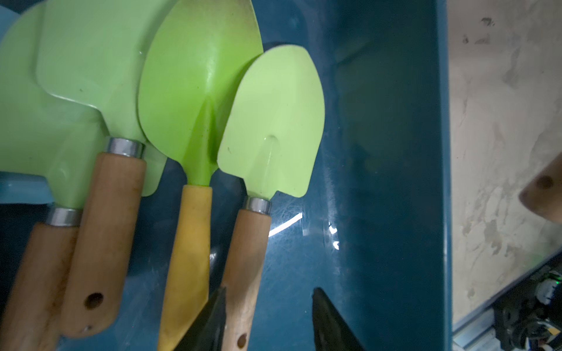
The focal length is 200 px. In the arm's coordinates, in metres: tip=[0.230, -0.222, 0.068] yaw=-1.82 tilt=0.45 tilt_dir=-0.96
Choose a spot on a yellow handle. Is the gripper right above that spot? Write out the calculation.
Yellow handle: pixel (186, 294)
Going straight down, the gripper lands at: (259, 252)
Error right in the picture ≈ -0.042 m
Error up in the picture ≈ -0.013 m
Picture right, in the arm's axes = (cos(yaw), sin(yaw)) = (cos(-1.82), sin(-1.82)) = (-0.247, -0.969)
Picture up, in the arm's axes = (-sin(yaw), cos(yaw)) = (0.969, -0.247)
Move = error right × picture right + error up × picture up = -0.042 × (-0.247, -0.969) + (-0.013) × (0.969, -0.247) = (-0.002, 0.044) m
New position = tip + move = (0.230, -0.222) + (-0.002, 0.044) = (0.228, -0.178) m
Length of the move = √((-0.002)² + 0.044²) = 0.044 m
Lined up (within 0.02 m)? 0.044 ≥ 0.02, so no
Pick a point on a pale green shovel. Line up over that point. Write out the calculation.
Pale green shovel: pixel (272, 137)
Going straight down, the gripper lands at: (259, 252)
Error right in the picture ≈ 0.012 m
Error up in the picture ≈ 0.066 m
Picture right, in the arm's axes = (cos(yaw), sin(yaw)) = (cos(-1.82), sin(-1.82)) = (-0.247, -0.969)
Picture up, in the arm's axes = (-sin(yaw), cos(yaw)) = (0.969, -0.247)
Move = error right × picture right + error up × picture up = 0.012 × (-0.247, -0.969) + 0.066 × (0.969, -0.247) = (0.061, -0.028) m
New position = tip + move = (0.230, -0.222) + (0.061, -0.028) = (0.291, -0.250) m
Length of the move = √(0.061² + (-0.028)²) = 0.067 m
Lined up before moving (within 0.02 m)? 0.067 ≥ 0.02, so no
